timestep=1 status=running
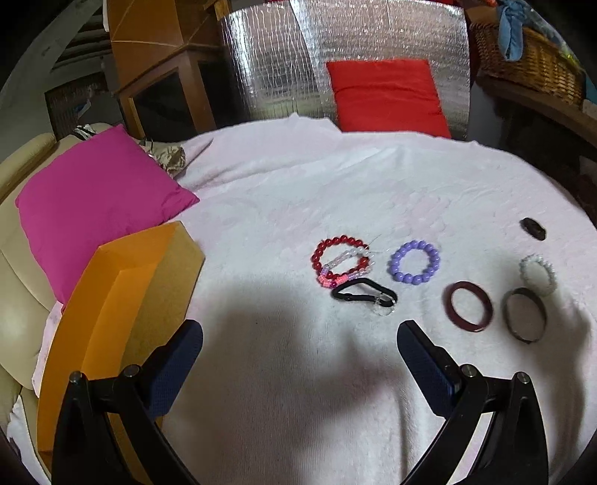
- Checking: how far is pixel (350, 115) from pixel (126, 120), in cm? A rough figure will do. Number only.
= 94
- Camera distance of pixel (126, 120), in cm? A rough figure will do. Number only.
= 66
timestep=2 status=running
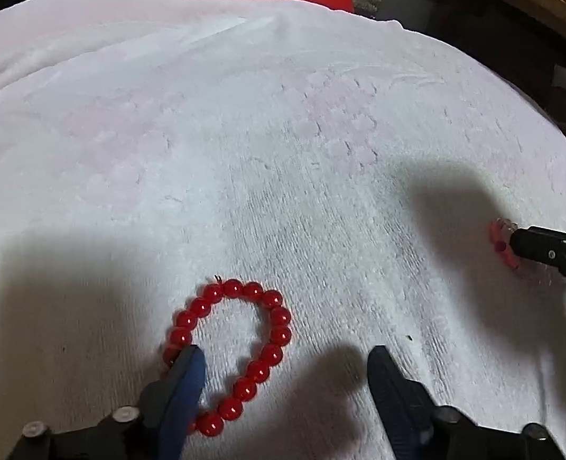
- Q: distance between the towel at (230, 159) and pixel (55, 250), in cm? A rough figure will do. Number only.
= 11
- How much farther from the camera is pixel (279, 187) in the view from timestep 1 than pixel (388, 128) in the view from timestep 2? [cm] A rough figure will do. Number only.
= 16
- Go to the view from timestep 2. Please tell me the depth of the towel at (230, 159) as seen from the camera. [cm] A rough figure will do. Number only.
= 19
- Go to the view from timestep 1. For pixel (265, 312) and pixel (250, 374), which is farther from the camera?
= pixel (265, 312)
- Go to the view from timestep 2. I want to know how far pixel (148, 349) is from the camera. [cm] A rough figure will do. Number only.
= 12
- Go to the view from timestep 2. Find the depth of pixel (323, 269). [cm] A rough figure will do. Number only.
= 15
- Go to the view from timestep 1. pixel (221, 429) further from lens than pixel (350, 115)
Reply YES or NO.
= NO.
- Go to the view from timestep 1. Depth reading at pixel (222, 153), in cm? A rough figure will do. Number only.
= 51
